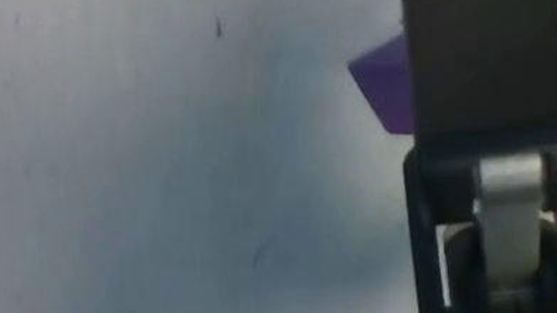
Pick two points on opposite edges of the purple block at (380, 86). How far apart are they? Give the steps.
Actual size ≈ 2.7 cm
Opposite edges: (376, 48), (386, 129)
Size in the image = √((386 − 376)² + (129 − 48)²) = 82 px
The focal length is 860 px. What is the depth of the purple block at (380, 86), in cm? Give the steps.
Depth = focal length × actual size / size in the image = 860 × 2.7 / 82 = 28.3 cm
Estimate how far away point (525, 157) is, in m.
0.136
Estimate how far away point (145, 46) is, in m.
0.259
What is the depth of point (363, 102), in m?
0.275
